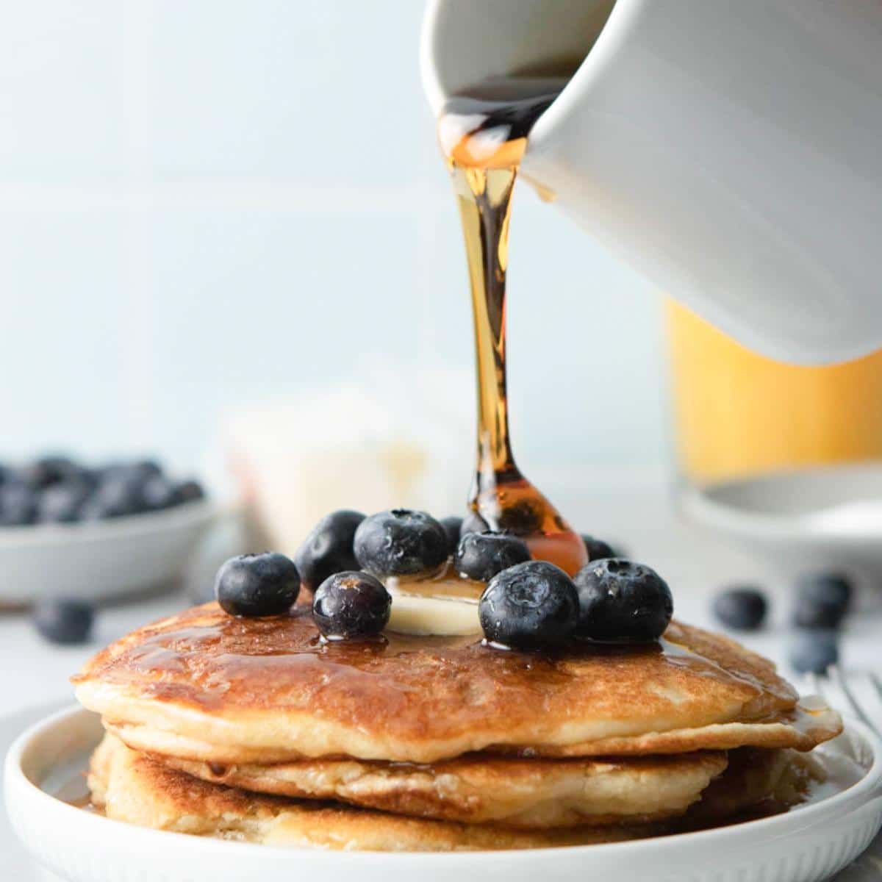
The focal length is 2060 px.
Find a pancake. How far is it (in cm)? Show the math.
Location: (428, 693)
Opposite edges: (79, 688), (835, 714)
Size in pixels = √((835 - 79)² + (714 - 688)²) = 756 px
True size ≈ 11.8 cm
Distance = focal length · true size / size in pixels = 2060 · 11.8 / 756 = 32.2 cm
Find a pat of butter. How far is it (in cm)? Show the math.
Location: (433, 617)
Opposite edges: (392, 612), (480, 622)
Size in pixels = √((480 - 392)² + (622 - 612)²) = 89 px
True size ≈ 1.5 cm
Distance = focal length · true size / size in pixels = 2060 · 1.5 / 89 = 34.7 cm
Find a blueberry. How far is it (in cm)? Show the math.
Location: (622, 601)
Opposite edges: (576, 586), (671, 614)
Size in pixels = √((671 - 576)² + (614 - 586)²) = 99 px
True size ≈ 1.7 cm
Distance = focal length · true size / size in pixels = 2060 · 1.7 / 99 = 35.4 cm
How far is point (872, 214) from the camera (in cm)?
35.8
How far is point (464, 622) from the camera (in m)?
0.348
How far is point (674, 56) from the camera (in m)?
0.336
